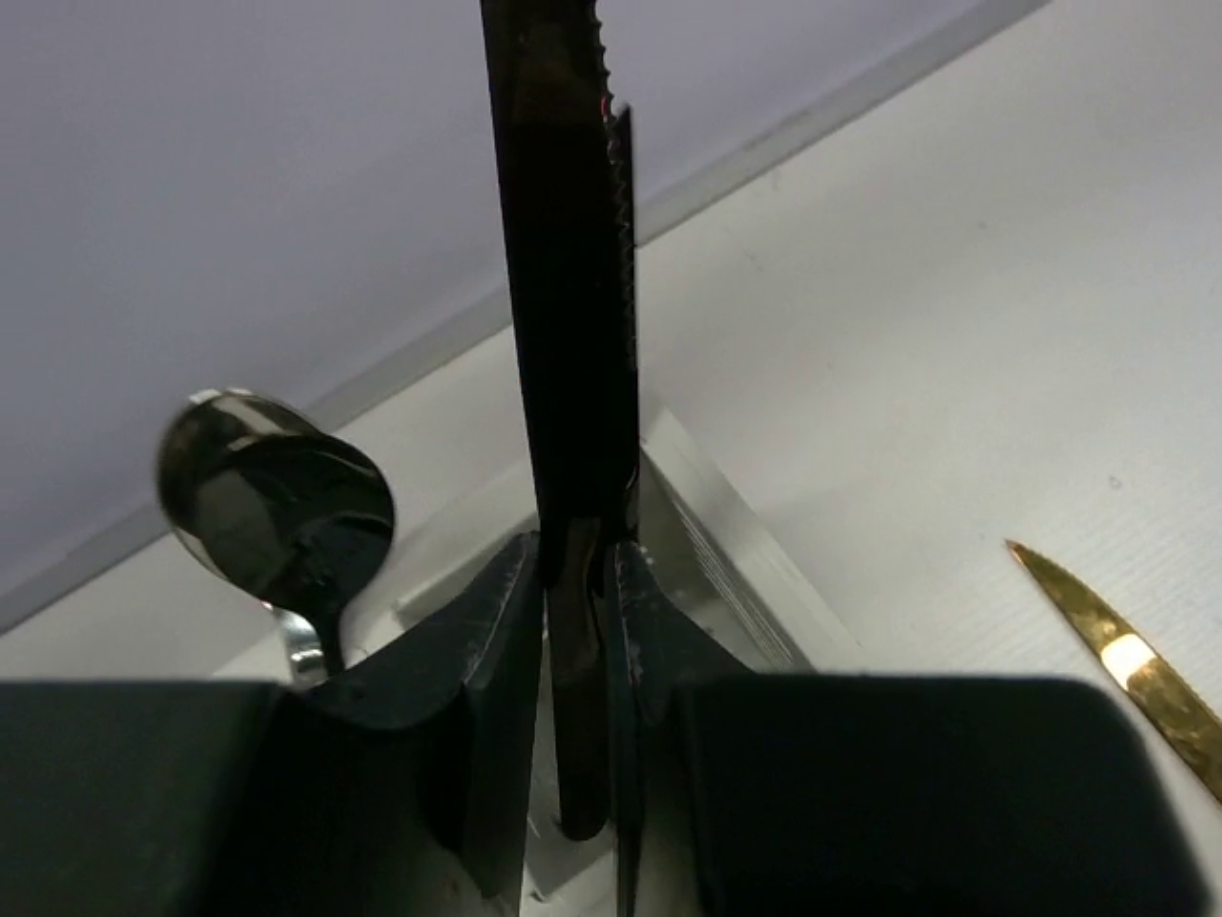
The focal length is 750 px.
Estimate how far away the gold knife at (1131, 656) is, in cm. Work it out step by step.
Actual span ≈ 1.7 cm
Edge pixels: (1110, 675), (1146, 644)
Span in the image = √((1146 - 1110)² + (675 - 644)²) = 48 px
Depth = focal length · actual span / span in the image = 750 · 1.7 / 48 = 26.6 cm
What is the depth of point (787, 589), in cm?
16.4
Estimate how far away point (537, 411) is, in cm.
12.5
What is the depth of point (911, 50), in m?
0.392
